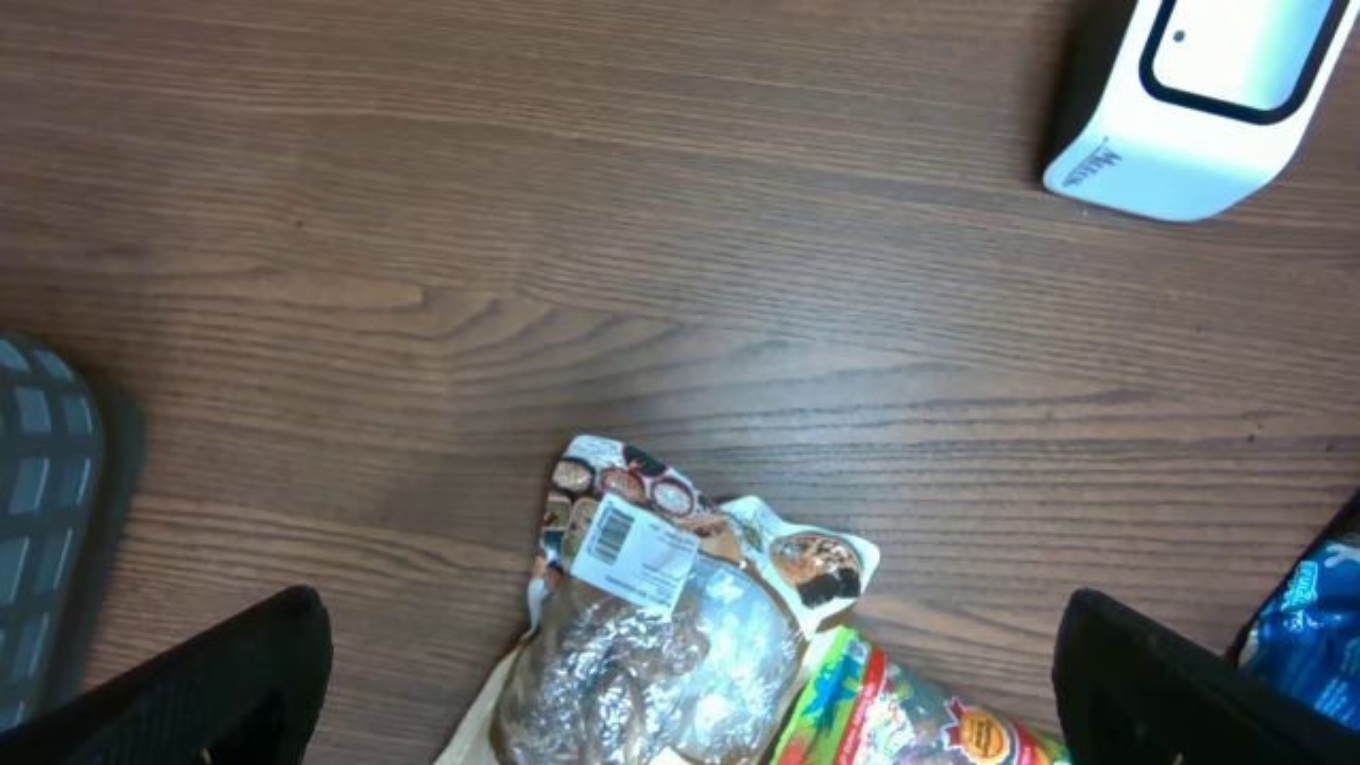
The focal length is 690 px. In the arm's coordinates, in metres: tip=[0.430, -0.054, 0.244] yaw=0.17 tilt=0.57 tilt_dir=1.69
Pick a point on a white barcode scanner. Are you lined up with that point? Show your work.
White barcode scanner: at (1201, 86)
Where the gripper would land: (664, 512)
Gap right in the picture ≈ 0.231 m
Gap up in the picture ≈ 0.188 m
Picture right, in the arm's axes = (cos(yaw), sin(yaw)) = (cos(0.17), sin(0.17)) = (0.986, 0.169)
Picture up, in the arm's axes = (-sin(yaw), cos(yaw)) = (-0.169, 0.986)
Move = gap right × picture right + gap up × picture up = 0.231 × (0.986, 0.169) + 0.188 × (-0.169, 0.986) = (0.196, 0.224) m
Target = tip + move = (0.430, -0.054) + (0.196, 0.224) = (0.626, 0.170) m
Length of the move = √(0.196² + 0.224²) = 0.298 m
Lined up (within 0.02 m)? 0.298 ≥ 0.02, so no
